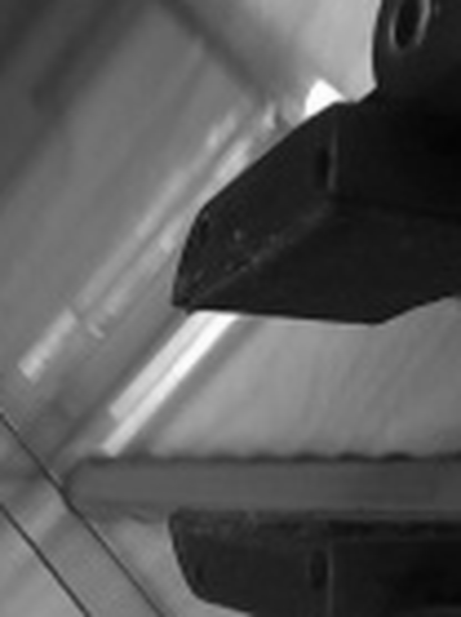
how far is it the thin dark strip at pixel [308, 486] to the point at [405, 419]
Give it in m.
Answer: Approx. 0.018 metres.
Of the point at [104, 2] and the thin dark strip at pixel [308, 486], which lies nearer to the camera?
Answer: The thin dark strip at pixel [308, 486].
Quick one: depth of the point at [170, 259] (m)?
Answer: Approx. 0.164 metres.
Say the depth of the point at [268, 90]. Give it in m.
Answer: Approx. 0.160 metres.
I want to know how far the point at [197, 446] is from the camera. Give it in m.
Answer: Approx. 0.158 metres.
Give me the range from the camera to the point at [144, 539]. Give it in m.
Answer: Approx. 0.161 metres.
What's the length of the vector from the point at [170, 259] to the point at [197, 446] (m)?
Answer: Approx. 0.031 metres.
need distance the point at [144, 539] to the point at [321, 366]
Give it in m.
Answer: Approx. 0.043 metres.
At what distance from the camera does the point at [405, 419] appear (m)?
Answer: Approx. 0.144 metres.
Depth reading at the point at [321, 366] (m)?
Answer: Approx. 0.151 metres.
